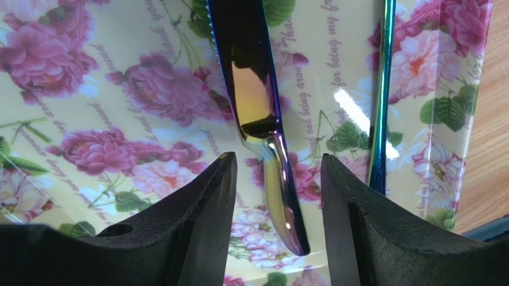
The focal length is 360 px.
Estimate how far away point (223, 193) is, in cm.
11.2
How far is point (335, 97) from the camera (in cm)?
15.4
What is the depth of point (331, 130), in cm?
16.6
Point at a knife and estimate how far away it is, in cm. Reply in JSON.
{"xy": [234, 2], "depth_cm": 11.8}
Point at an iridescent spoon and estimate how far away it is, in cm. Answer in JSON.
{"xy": [378, 154], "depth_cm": 17.5}
